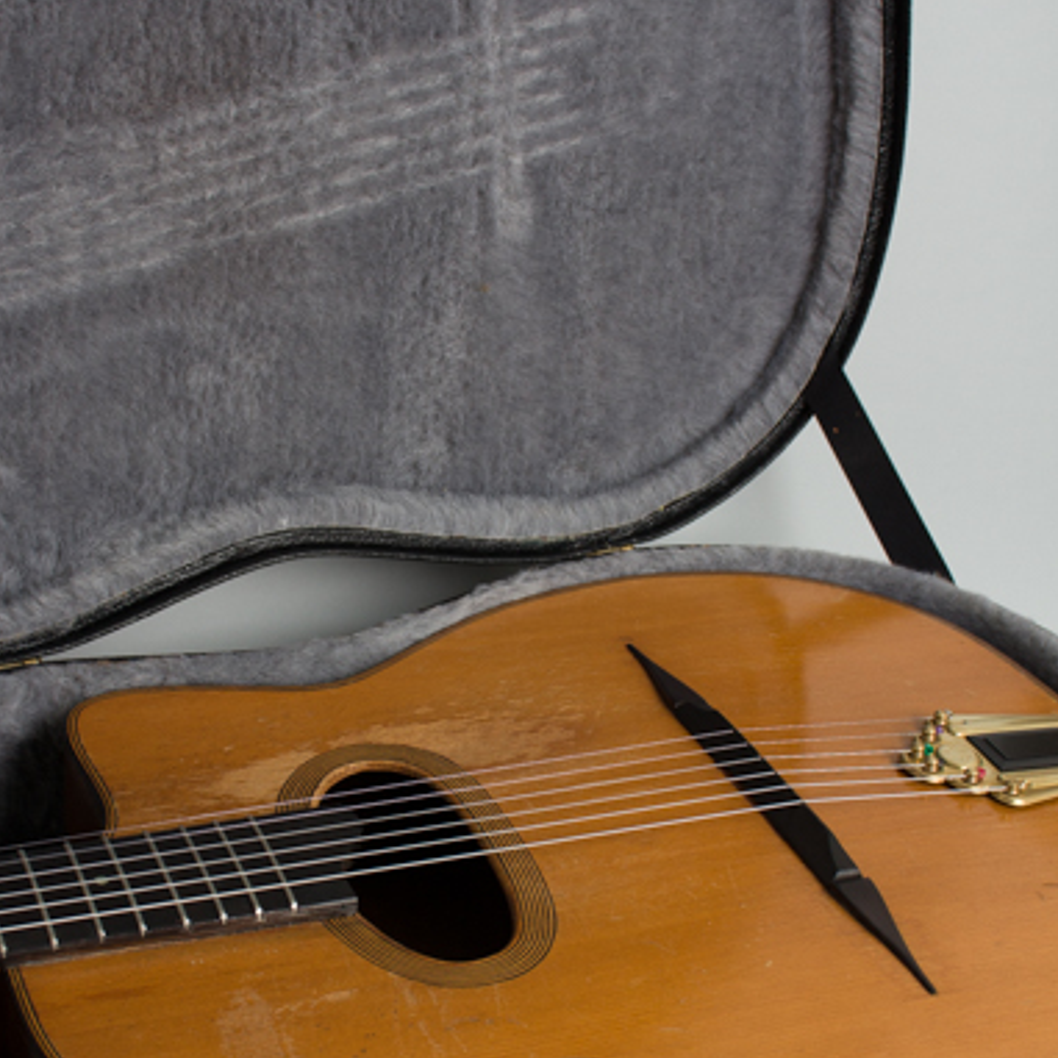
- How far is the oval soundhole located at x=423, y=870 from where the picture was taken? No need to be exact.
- 0.70m.
